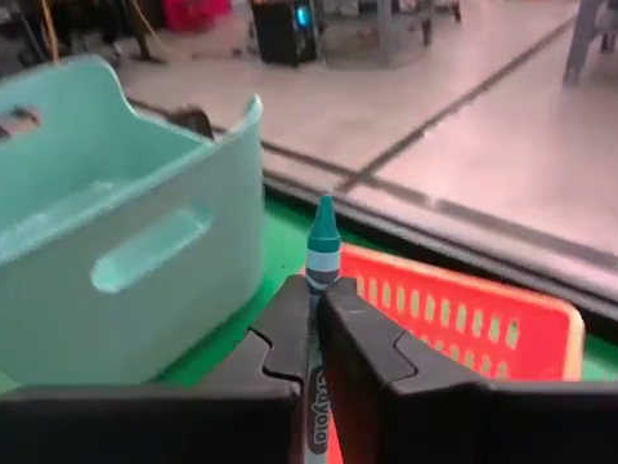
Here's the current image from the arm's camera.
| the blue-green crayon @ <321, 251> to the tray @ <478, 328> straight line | 0.12 metres |
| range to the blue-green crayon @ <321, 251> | 0.10 metres |
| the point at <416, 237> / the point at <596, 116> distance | 2.36 metres |
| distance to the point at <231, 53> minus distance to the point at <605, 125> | 1.75 metres |
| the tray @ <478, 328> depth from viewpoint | 0.19 metres |
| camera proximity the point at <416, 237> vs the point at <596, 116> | the point at <416, 237> |
